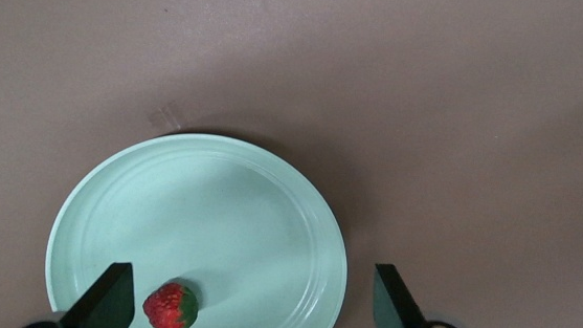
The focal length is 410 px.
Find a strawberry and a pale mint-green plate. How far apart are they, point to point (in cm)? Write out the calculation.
Strawberry: pixel (171, 307), depth: about 26.8 cm
Pale mint-green plate: pixel (208, 211), depth: about 28.2 cm
Gap across the image: about 6.5 cm
Depth gap = 28.2 - 26.8 = 1.4 cm
Distance = sqrt(gap across the image^2 + depth gap^2) = sqrt(6.5^2 + 1.4^2) = 6.6 cm
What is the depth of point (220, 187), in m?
0.28
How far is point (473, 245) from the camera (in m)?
0.30
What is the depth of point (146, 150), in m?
0.26
